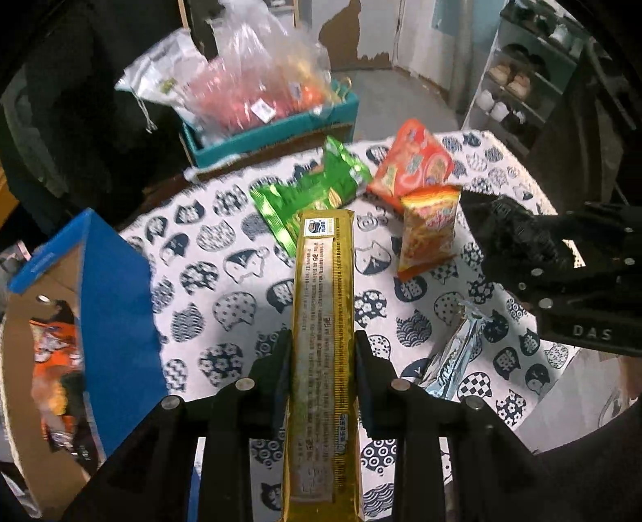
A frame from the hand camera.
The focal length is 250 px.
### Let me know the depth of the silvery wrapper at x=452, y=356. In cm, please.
19.0

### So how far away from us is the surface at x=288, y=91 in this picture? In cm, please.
38.3

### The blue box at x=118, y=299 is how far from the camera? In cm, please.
15.9

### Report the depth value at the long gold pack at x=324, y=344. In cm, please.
10.6

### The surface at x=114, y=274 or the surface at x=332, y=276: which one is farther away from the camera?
surface at x=114, y=274

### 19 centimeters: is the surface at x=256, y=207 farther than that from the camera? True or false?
true

